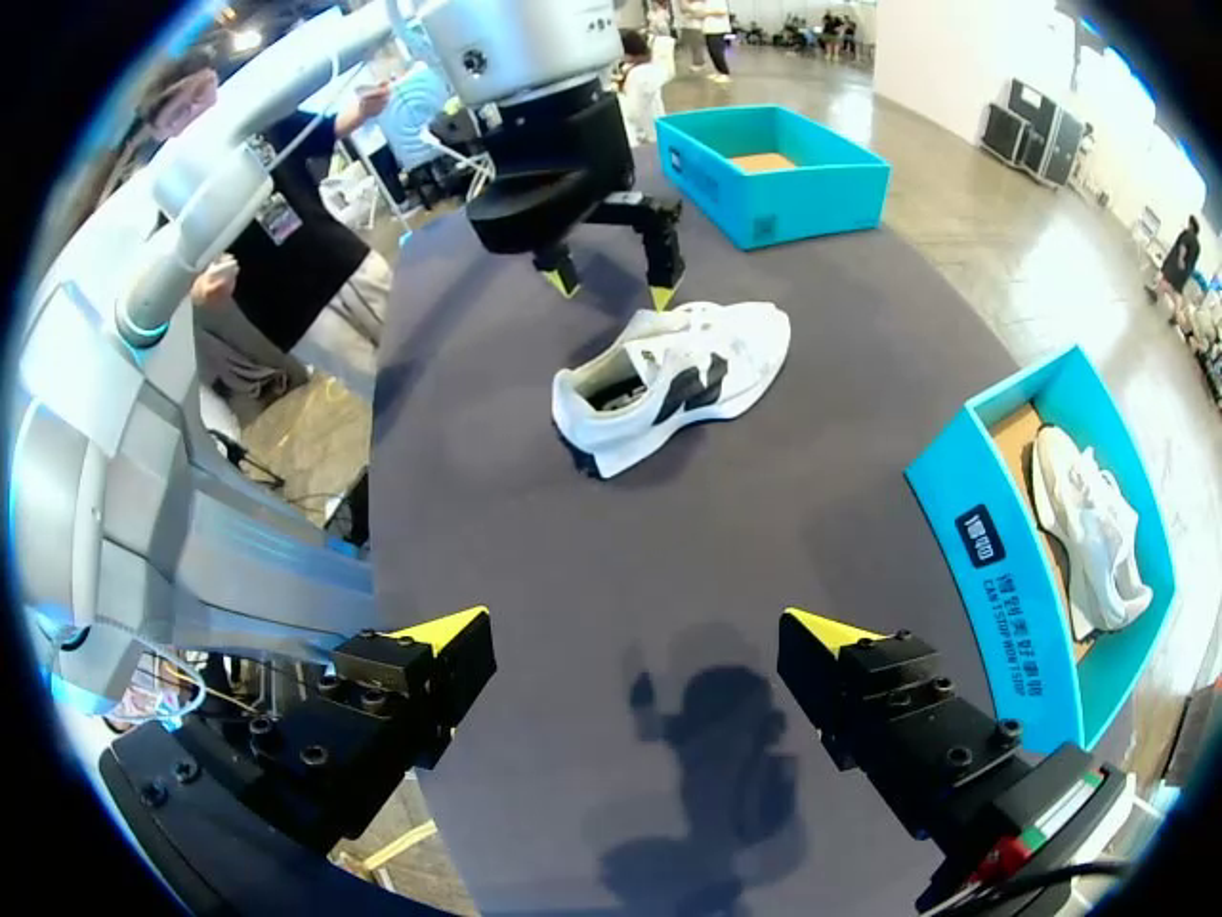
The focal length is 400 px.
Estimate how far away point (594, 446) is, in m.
0.39
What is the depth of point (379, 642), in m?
0.07
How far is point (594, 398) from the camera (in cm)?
41.8
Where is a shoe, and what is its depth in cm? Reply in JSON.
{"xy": [667, 383], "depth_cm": 36.7}
